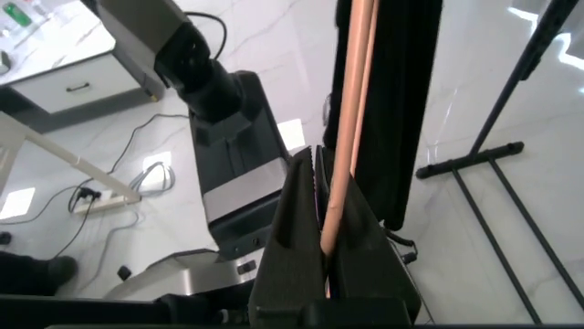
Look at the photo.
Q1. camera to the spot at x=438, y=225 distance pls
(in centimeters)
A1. Estimated at 105.8 cm.

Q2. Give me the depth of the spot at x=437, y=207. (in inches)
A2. That's 42.8 in.

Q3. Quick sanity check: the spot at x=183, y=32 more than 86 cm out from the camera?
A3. No.

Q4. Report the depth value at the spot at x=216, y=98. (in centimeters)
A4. About 45.6 cm.

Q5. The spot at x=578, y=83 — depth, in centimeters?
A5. About 116.2 cm.

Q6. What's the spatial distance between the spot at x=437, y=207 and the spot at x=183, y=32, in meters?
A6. 1.047 m

